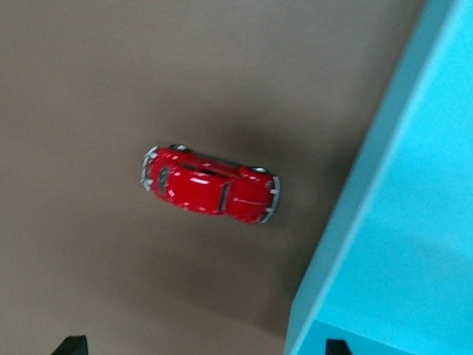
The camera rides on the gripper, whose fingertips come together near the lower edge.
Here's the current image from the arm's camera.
Hey, is the blue box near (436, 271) within 11 centimeters of your fingertips right now?
no
Please report the distance between the fingertips and the red car. Answer in cm.
17.4 centimeters
